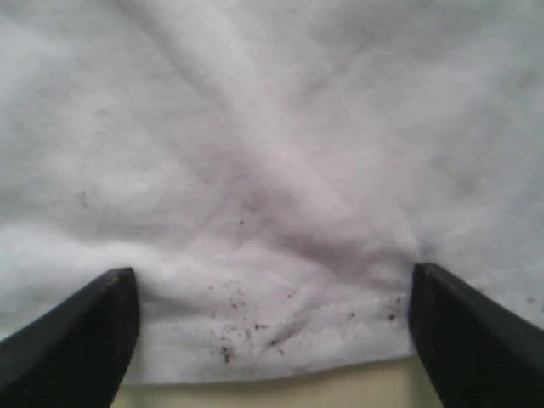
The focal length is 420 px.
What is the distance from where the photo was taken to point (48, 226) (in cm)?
11.6

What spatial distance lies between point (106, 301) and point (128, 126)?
46 millimetres

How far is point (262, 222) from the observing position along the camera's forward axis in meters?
0.117

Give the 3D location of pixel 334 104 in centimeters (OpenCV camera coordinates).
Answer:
(1.8, -2.2, 11.5)

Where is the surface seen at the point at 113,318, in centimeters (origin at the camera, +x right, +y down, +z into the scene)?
(-3.8, 3.2, 10.2)

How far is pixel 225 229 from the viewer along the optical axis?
0.118 metres

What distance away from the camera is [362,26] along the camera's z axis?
11.0cm

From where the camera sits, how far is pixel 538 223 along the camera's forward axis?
4.81 inches

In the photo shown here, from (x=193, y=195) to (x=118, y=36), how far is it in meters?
0.046

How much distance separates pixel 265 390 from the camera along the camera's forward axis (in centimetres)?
12.6

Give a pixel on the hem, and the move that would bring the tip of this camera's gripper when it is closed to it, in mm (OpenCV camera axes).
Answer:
[280,341], offset (1, 13, 1)

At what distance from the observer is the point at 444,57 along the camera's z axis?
114 mm

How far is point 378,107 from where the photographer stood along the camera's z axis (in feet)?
0.379

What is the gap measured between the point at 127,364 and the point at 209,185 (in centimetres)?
5.1

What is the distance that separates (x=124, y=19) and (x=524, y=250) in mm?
128
